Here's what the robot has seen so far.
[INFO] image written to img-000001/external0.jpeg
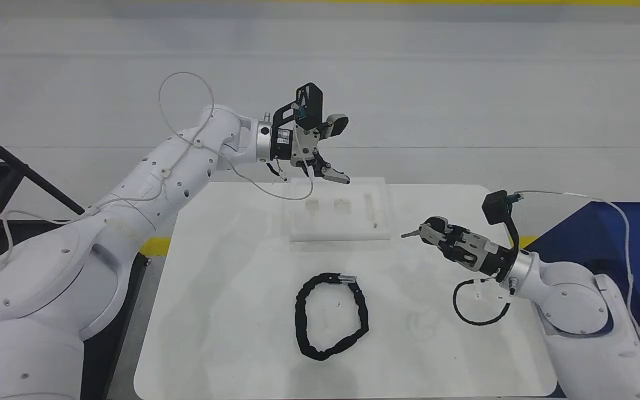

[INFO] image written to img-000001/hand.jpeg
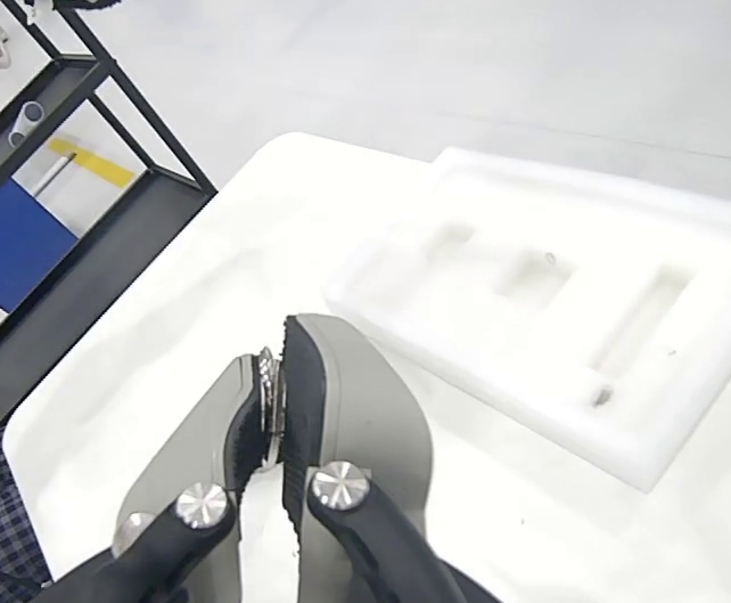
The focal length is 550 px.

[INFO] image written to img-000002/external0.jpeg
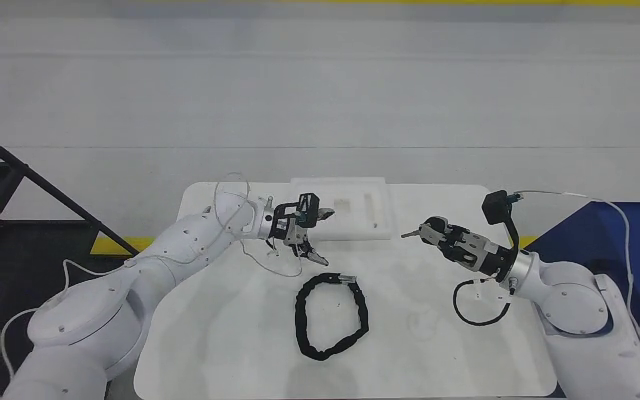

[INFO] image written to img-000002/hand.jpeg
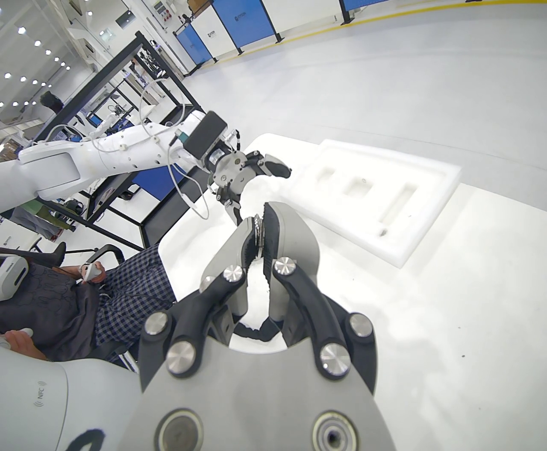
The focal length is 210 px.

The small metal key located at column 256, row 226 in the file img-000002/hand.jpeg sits 0.4 ft from the camera.
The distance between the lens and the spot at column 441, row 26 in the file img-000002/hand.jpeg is 4.9 ft.
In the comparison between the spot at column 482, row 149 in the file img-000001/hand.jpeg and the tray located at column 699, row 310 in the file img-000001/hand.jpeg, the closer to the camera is the tray located at column 699, row 310 in the file img-000001/hand.jpeg.
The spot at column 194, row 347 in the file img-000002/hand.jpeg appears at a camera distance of 0.2 ft.
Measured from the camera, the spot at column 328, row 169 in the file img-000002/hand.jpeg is 1.6 ft away.
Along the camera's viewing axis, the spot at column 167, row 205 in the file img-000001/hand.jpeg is 4.2 ft out.
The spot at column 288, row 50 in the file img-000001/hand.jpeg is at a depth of 7.9 ft.
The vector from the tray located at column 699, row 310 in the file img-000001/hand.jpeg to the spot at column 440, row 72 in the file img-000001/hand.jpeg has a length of 5.3 ft.
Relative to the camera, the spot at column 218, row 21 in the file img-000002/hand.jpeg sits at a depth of 12.3 ft.
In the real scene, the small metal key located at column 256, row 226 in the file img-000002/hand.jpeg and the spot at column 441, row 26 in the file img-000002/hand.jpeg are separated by 8.6 ft, point to point.
